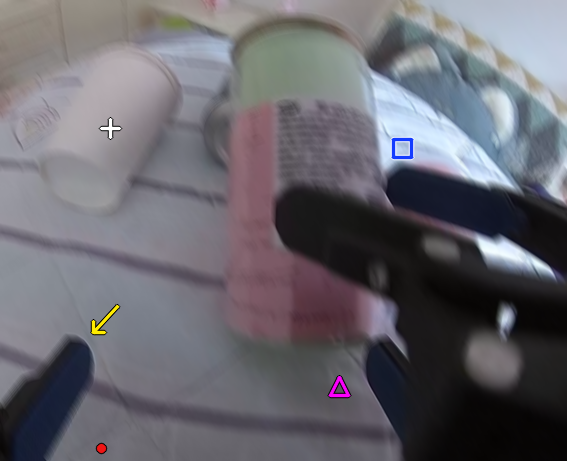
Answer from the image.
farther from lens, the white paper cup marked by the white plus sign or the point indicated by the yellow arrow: The white paper cup marked by the white plus sign
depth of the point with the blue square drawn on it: 29.0 cm
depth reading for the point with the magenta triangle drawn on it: 14.1 cm
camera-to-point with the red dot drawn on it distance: 9.7 cm
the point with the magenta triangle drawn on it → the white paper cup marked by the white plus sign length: 17.4 cm
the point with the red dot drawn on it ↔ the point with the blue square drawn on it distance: 31.3 cm
